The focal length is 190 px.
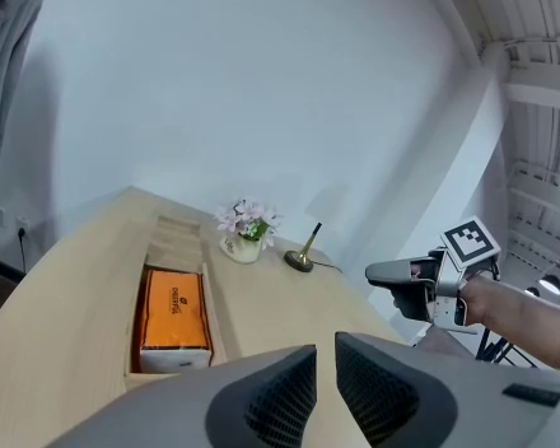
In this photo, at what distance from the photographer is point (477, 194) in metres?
1.894

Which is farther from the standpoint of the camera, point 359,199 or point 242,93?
point 359,199

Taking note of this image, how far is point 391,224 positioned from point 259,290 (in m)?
1.016

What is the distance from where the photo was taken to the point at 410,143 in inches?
40.41

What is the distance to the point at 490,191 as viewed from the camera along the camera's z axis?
1944 millimetres

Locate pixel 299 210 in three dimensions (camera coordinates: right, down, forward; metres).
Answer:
(0.100, -0.070, 0.992)

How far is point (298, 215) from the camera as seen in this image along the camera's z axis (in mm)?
1001

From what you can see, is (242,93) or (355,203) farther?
(355,203)

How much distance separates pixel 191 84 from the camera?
651 mm

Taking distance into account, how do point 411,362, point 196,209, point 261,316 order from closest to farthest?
point 411,362 < point 261,316 < point 196,209

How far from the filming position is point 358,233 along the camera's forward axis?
1.177 meters

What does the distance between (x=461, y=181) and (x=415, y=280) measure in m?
1.358

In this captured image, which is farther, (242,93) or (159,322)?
(242,93)

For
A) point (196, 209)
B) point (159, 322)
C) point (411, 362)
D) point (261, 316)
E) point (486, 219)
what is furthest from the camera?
point (486, 219)

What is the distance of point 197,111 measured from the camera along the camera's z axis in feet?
2.292

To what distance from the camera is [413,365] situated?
0.051 m

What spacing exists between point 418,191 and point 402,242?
361 mm

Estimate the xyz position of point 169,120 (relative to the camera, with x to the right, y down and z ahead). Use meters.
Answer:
(-0.429, -0.392, 0.679)

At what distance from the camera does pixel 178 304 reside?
0.256 metres

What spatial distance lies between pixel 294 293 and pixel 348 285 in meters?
0.372

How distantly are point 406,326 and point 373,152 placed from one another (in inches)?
61.89

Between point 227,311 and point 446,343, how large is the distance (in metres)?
3.984

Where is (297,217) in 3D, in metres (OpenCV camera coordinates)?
(0.088, -0.037, 1.001)
